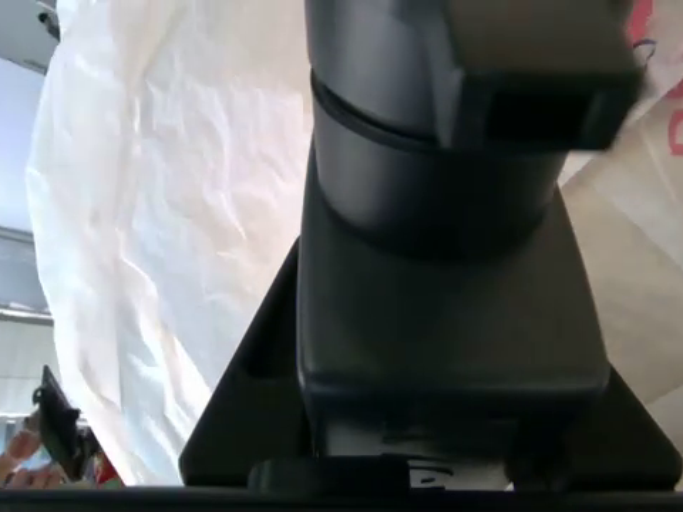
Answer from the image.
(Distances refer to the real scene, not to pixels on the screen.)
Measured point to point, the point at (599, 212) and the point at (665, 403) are 6.8 cm apart.
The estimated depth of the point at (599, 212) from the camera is 16.2 cm.
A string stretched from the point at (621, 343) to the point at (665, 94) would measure 8.9 cm.
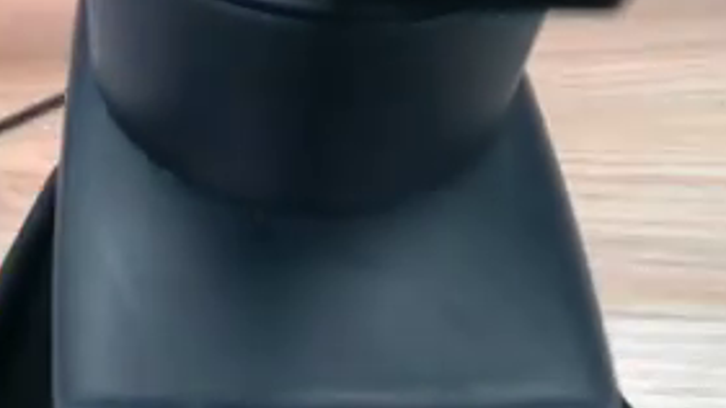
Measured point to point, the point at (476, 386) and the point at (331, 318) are 1.2 cm apart.
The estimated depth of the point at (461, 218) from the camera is 7.3 cm.
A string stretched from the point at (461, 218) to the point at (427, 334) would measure 1.1 cm.
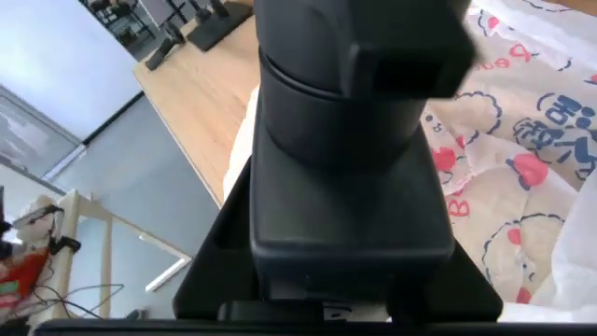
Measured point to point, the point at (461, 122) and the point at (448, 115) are 1.6 cm apart.
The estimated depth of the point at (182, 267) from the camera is 158.1 cm.
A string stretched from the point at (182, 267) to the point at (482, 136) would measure 159.9 cm.
